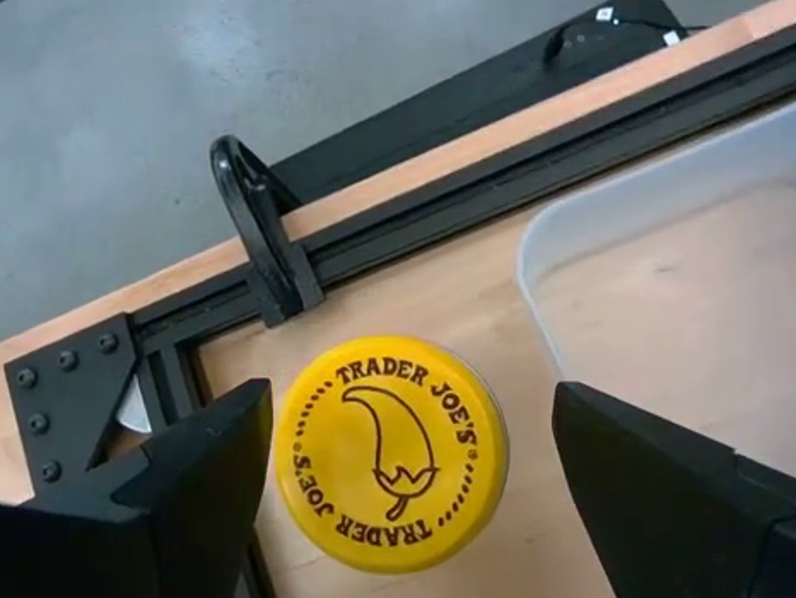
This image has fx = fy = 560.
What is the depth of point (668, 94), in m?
0.20
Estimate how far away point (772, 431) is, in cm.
19.2
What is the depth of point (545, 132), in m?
0.20
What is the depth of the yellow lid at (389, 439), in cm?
11.2
